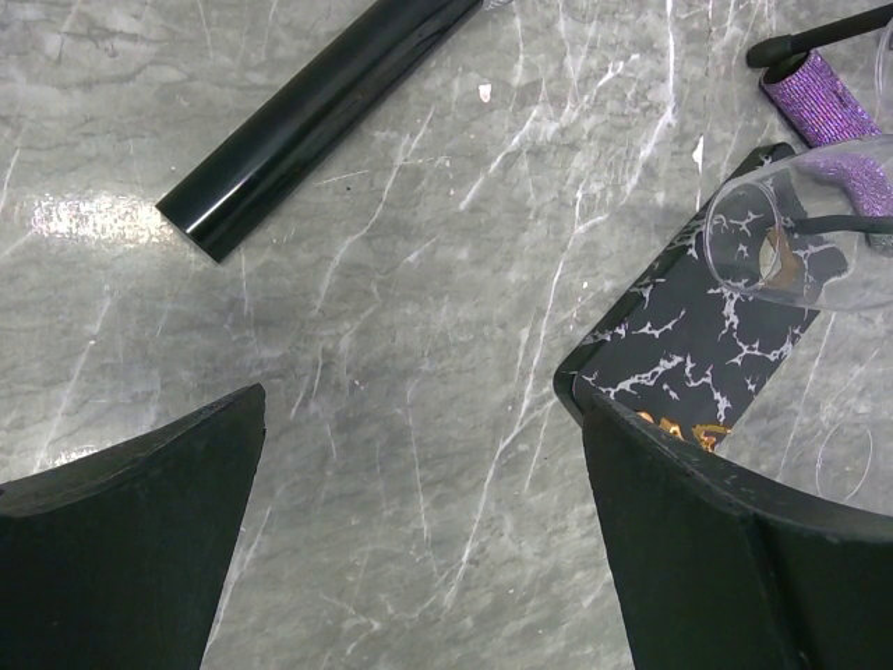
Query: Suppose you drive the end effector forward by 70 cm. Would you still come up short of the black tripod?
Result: no
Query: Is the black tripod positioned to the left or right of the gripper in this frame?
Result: right
